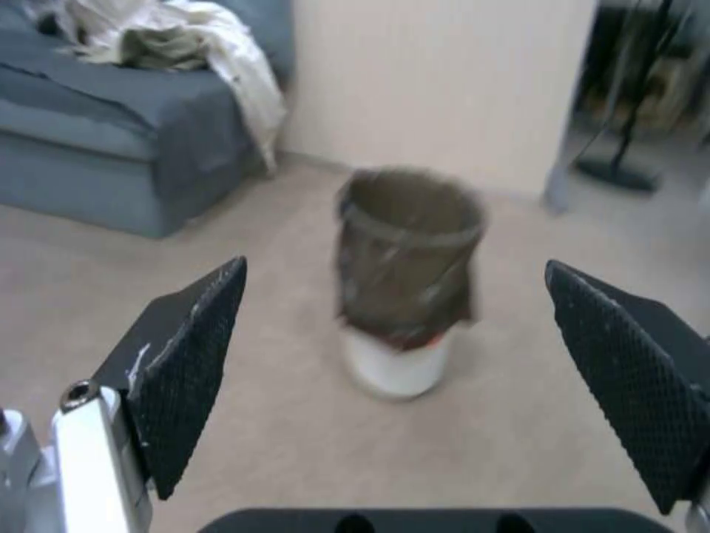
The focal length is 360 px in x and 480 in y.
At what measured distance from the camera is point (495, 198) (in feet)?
4.836

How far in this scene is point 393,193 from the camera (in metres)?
0.715

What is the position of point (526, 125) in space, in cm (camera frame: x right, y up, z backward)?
(67.2, 42.3, -142.5)

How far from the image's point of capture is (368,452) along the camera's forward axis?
552mm

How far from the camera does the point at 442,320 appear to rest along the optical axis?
1.960 feet

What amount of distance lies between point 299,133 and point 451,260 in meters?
1.156

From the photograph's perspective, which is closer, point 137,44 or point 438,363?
point 438,363

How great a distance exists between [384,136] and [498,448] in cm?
112.7

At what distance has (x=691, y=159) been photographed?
2.461 meters

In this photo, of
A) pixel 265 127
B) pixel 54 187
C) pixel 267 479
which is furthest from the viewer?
pixel 265 127

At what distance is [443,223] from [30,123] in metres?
1.001

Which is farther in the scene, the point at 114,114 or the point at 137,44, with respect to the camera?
the point at 137,44

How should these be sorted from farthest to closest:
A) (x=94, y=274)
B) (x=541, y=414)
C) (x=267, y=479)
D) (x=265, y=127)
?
(x=265, y=127)
(x=94, y=274)
(x=541, y=414)
(x=267, y=479)

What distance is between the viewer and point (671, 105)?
131.77 inches

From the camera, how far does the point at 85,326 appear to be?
0.678 meters

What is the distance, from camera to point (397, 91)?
144.4 cm

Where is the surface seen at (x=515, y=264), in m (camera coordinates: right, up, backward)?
(0.469, 0.009, -1.069)

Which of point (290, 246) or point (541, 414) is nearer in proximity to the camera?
point (541, 414)

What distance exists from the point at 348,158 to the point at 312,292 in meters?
0.806

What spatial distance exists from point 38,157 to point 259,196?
22.80 inches

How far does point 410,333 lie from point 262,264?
0.487m

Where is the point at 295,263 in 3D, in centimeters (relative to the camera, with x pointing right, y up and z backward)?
(-15.8, 1.1, -95.1)

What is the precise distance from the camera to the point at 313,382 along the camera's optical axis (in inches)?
25.54
